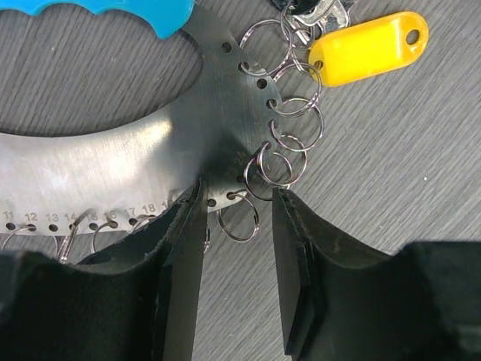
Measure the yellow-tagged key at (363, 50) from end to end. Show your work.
Actual span ~ 4.6 cm
Edges: (314, 65), (427, 31)
Span in the image = sqrt((427 - 314)**2 + (65 - 31)**2) = 118 px
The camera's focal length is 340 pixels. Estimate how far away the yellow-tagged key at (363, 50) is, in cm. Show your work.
Distance from the camera = focal length * actual span / span in the image = 340 * 4.6 / 118 = 13.3 cm
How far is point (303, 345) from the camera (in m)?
0.08
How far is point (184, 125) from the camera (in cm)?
14.4
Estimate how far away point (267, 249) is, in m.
0.17
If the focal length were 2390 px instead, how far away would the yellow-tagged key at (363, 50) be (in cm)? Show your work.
Distance from the camera = focal length * actual span / span in the image = 2390 * 4.6 / 118 = 93.2 cm
